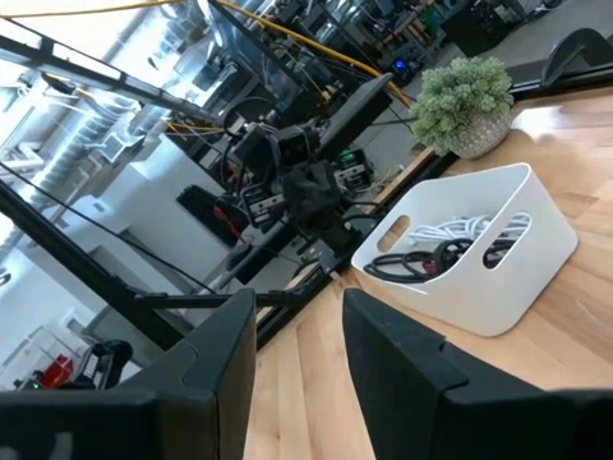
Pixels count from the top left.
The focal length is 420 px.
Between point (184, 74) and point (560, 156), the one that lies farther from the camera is point (184, 74).
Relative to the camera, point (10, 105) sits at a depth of 3.54 m.
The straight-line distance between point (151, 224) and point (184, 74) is 1.82 m.
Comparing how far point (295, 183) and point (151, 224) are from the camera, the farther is point (151, 224).
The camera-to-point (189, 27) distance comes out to 4.33 m.
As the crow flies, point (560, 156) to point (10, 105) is 4.42 m.
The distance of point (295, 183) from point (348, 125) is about 0.60 m.
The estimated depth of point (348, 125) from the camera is 1.10 m.
